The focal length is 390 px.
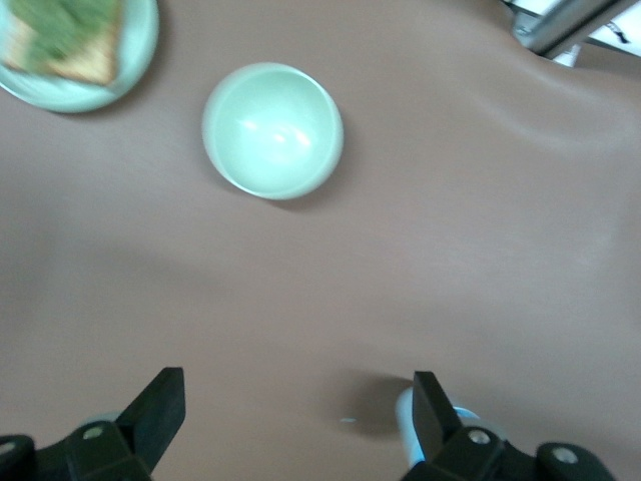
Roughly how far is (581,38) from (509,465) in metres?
0.467

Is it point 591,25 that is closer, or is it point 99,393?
point 591,25

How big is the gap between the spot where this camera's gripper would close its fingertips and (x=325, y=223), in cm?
30.4

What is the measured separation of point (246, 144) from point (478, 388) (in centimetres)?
39.8

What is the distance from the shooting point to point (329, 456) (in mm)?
466

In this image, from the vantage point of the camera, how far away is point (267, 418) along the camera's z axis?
461 mm

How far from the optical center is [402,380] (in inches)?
18.35

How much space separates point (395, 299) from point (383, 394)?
0.381ft

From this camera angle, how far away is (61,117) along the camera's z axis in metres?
0.439

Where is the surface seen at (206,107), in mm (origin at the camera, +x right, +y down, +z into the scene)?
(-135, -158, 445)

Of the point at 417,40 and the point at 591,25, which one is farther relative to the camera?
the point at 417,40

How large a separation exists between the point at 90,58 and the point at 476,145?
0.441 metres

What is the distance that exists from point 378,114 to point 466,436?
404 mm

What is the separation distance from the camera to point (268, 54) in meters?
0.446

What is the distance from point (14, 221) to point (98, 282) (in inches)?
4.58

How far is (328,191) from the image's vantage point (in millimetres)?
454

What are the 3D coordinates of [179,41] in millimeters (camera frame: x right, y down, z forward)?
(-165, -233, 441)

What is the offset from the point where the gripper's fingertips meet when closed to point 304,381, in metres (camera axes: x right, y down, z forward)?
(-0.012, 0.100, 0.297)

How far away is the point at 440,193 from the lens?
460 mm

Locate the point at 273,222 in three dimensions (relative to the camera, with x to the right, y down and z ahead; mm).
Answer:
(-58, -25, 453)

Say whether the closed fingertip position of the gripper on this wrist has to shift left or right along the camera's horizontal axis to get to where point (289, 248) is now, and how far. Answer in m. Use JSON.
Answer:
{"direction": "left", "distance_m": 0.029}

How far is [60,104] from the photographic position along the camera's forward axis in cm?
42.1

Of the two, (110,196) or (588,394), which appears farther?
(588,394)

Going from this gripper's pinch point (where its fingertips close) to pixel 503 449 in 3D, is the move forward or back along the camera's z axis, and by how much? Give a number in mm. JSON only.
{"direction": "back", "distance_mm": 65}

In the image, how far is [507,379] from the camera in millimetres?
471
